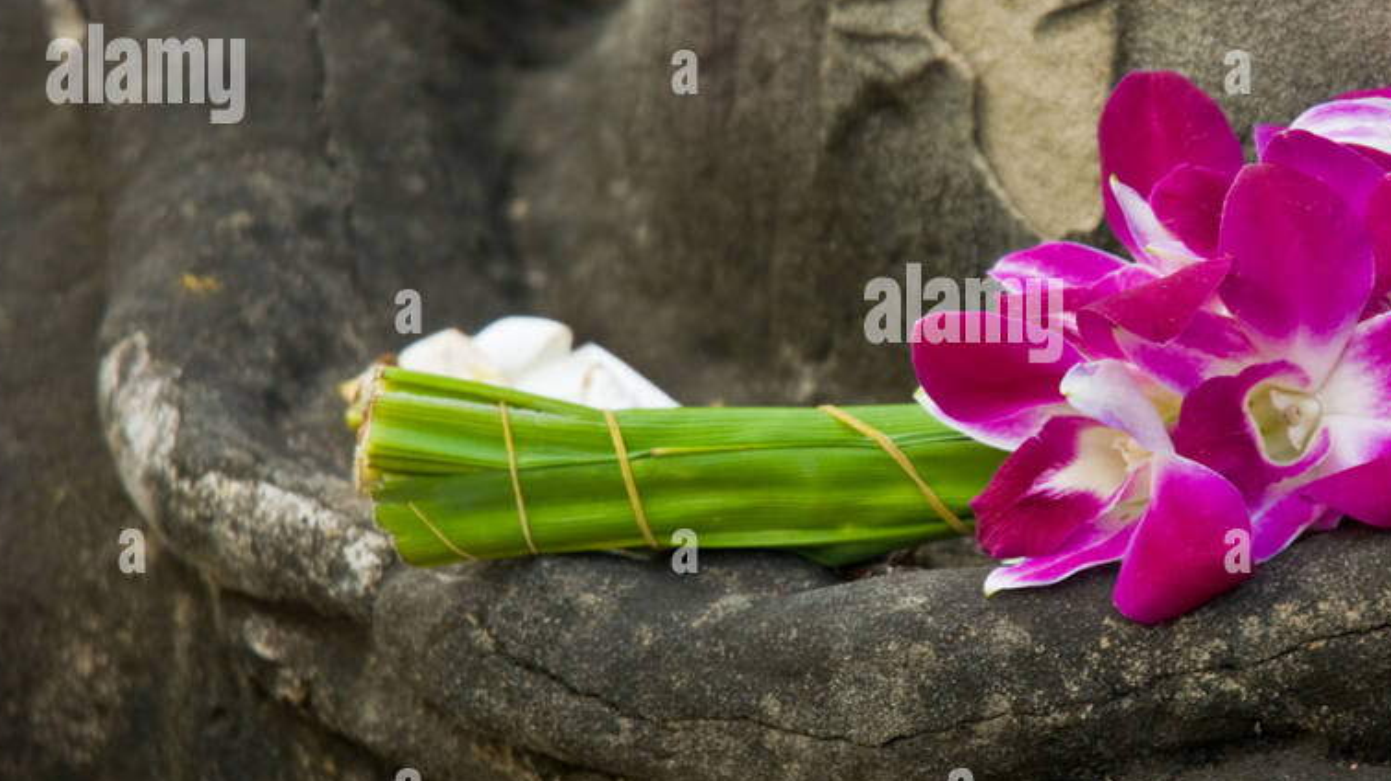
The physical length of the green stem bundle comes to roughly 10.4 cm.
The physical length of the yellow rubber band seen at column 516, row 481 comes to roughly 2.5 cm.
The physical width of the green stem bundle comes out to 2.2 cm.
Looking through the camera, the green stem bundle is about 59.2 cm away.
